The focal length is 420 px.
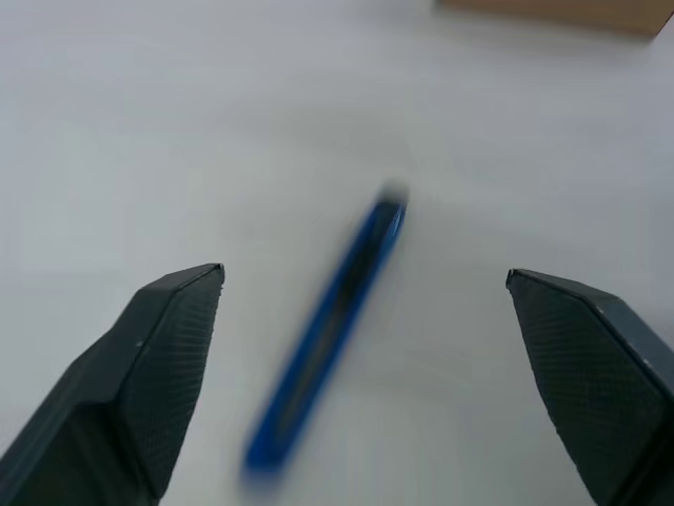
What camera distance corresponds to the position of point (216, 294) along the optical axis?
98mm

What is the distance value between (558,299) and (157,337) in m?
0.073

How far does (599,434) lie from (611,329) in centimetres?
1.8

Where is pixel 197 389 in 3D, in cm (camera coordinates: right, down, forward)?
(-2.9, 2.8, 8.5)

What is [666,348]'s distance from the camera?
2.47 inches

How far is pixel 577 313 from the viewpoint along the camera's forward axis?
0.073m

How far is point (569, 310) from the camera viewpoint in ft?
0.250

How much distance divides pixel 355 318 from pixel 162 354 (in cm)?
10.7

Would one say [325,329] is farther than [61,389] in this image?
Yes

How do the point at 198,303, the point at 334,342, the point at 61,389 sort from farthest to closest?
the point at 334,342
the point at 198,303
the point at 61,389

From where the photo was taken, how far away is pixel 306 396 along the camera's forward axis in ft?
0.492

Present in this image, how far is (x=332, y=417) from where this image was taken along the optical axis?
0.480 feet

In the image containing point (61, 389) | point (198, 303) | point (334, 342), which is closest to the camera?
point (61, 389)

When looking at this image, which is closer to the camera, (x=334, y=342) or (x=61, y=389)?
(x=61, y=389)

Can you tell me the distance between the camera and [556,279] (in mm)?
88

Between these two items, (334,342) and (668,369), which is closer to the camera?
(668,369)

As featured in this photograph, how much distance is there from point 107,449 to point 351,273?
125 millimetres

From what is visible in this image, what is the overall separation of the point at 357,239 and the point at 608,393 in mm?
129

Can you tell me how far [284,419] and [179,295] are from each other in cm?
8.6

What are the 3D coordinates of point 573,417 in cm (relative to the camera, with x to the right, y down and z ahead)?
(4.3, 3.0, 7.5)

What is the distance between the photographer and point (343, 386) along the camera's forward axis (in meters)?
0.152

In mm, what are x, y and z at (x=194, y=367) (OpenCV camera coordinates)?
(-28, 22, 82)

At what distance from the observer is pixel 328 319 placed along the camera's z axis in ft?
0.543
